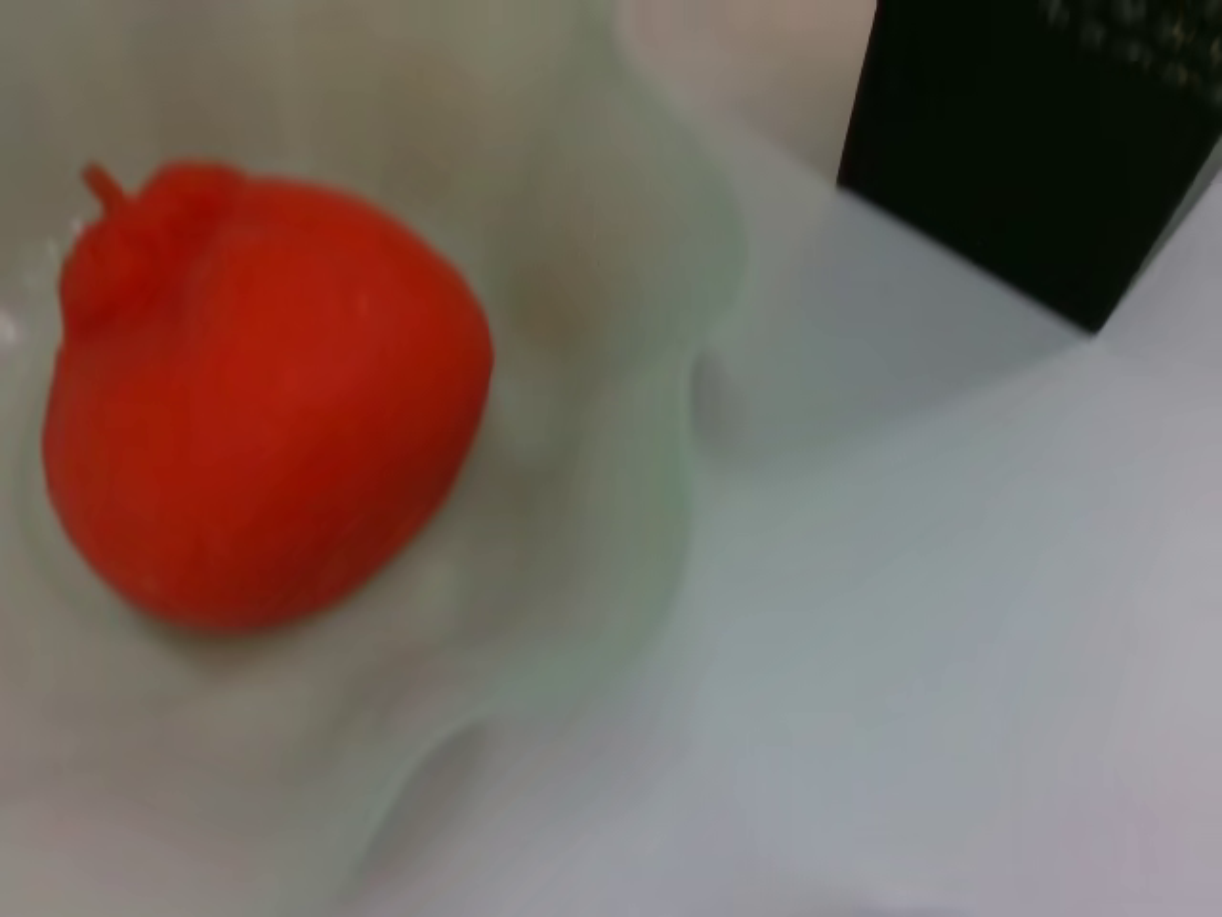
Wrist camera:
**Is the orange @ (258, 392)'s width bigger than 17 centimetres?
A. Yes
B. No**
B

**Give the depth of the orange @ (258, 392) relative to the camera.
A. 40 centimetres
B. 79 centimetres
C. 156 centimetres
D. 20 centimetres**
D

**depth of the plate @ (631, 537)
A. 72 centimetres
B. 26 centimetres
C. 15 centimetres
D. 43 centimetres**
B

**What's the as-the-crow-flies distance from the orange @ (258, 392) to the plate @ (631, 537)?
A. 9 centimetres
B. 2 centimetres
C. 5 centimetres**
A

